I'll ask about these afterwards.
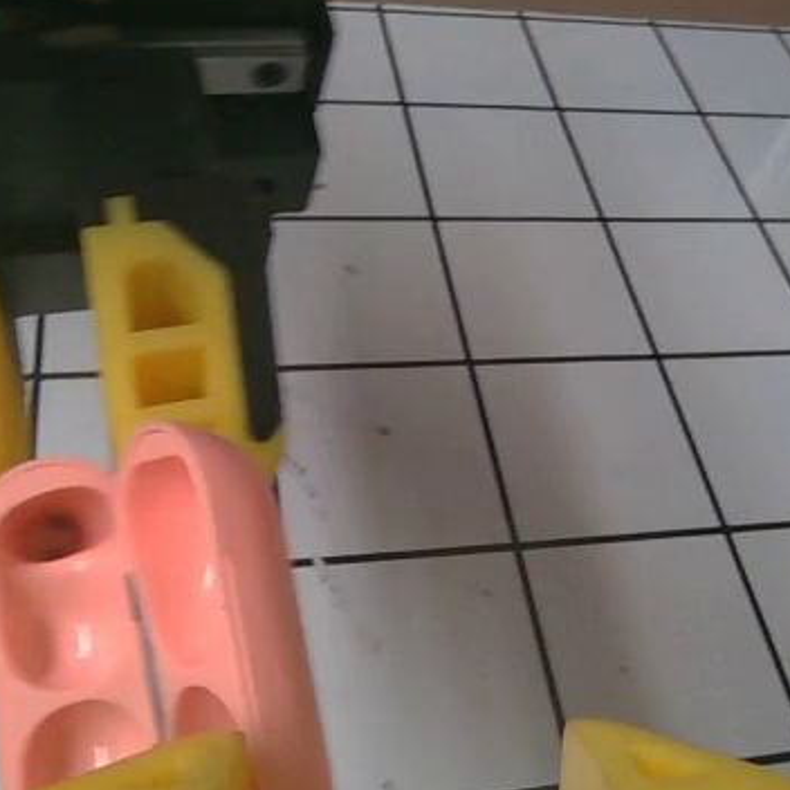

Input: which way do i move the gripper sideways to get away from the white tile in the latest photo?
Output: left
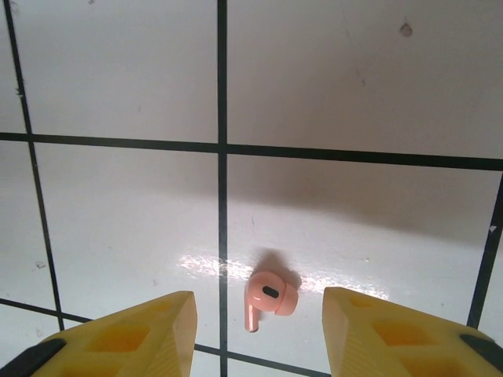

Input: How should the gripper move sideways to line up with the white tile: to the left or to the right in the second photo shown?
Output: left
